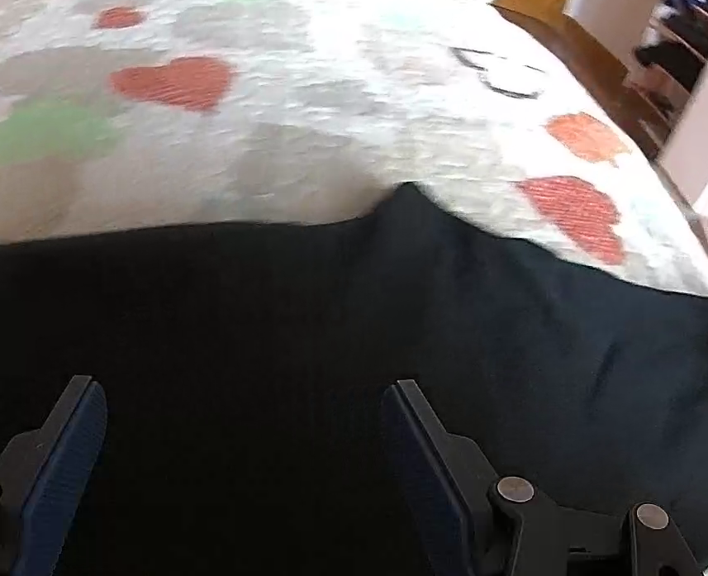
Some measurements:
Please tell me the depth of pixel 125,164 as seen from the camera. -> Maybe 261 mm.
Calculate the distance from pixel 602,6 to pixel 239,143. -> ~3078 mm
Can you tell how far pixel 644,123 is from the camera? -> Depth: 1954 mm.
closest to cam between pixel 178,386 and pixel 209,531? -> The nearer one is pixel 209,531.
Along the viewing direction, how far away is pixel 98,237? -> Approximately 193 mm.
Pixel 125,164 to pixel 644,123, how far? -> Just about 2339 mm.
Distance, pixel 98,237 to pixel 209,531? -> About 127 mm apart.
